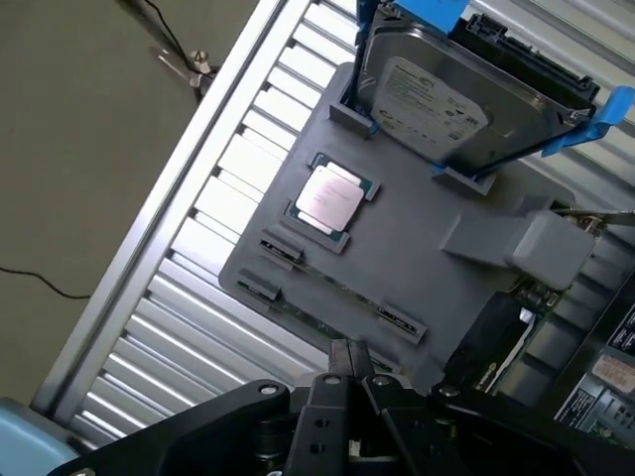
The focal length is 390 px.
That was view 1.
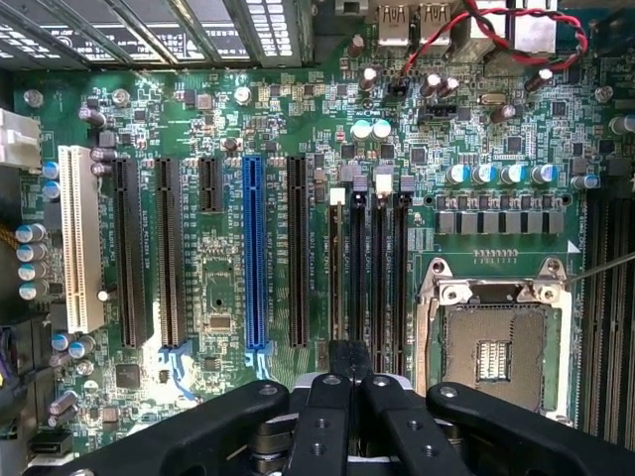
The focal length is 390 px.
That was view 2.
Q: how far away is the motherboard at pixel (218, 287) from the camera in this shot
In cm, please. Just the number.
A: 19.5
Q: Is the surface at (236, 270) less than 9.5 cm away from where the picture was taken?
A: no
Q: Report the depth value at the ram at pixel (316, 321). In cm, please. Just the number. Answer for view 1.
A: 31.6
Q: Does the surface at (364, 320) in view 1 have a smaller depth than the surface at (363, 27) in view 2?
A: no
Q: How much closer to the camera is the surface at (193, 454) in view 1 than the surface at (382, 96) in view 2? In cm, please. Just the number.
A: 10.4
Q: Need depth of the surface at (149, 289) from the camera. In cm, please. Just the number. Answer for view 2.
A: 19.4
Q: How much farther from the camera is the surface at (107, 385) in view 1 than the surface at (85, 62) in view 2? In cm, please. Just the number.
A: 15.7
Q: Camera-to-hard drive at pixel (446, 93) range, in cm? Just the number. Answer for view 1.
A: 19.2
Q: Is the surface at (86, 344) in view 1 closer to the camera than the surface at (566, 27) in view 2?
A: no
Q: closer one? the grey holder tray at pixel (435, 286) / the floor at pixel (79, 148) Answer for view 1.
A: grey holder tray
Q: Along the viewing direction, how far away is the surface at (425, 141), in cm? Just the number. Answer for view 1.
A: 26.9
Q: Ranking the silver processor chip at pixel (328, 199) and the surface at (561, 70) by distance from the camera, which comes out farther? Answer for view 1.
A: silver processor chip at pixel (328, 199)
